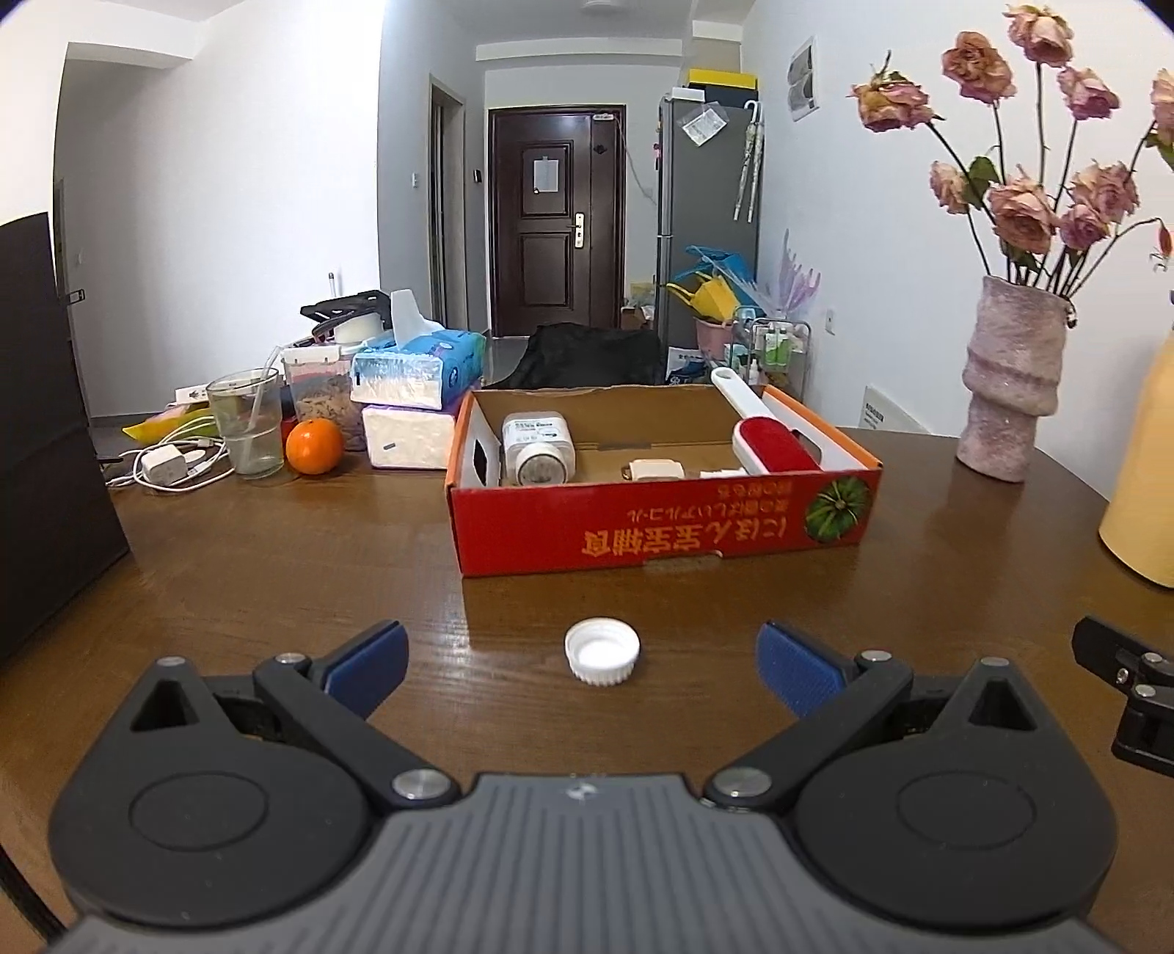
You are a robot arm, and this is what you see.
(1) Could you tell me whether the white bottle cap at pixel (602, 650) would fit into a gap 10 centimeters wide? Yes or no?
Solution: Yes.
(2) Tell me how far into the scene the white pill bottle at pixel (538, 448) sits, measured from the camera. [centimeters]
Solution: Close to 47.9 centimeters.
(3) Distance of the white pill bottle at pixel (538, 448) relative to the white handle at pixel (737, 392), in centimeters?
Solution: Straight line: 21.4 centimeters.
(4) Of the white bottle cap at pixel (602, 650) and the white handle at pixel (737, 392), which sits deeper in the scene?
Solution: the white handle
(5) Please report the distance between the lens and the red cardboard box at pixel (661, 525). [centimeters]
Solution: Around 37.9 centimeters.
